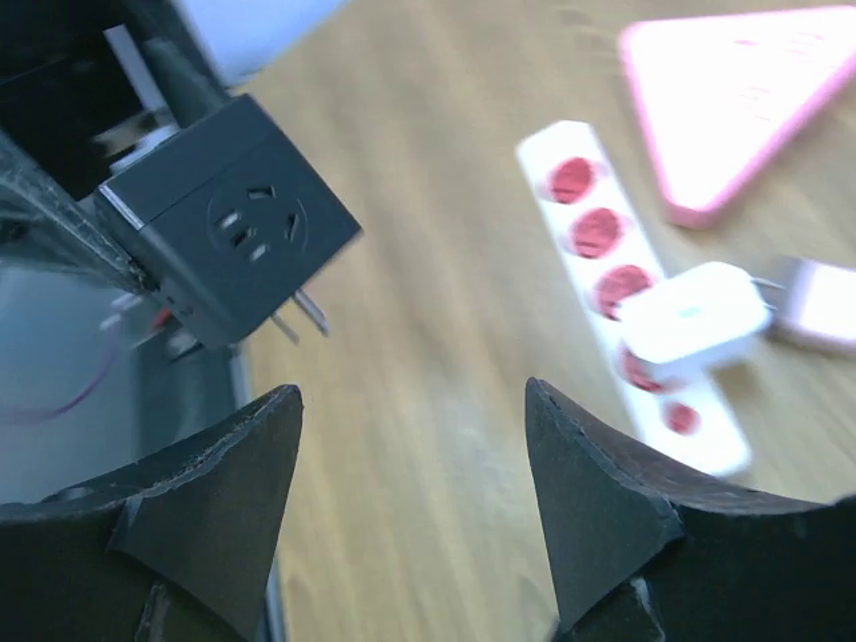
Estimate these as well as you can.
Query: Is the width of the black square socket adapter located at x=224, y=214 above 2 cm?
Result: Yes
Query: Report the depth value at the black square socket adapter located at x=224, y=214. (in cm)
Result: From the viewpoint of this photo, the black square socket adapter located at x=224, y=214 is 16.0 cm away.
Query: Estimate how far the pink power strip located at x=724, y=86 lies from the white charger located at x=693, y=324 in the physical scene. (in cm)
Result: Straight-line distance, the white charger located at x=693, y=324 to the pink power strip located at x=724, y=86: 17.7 cm.
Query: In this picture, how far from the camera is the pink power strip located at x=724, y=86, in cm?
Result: Seen from the camera, the pink power strip located at x=724, y=86 lies at a depth of 31.7 cm.
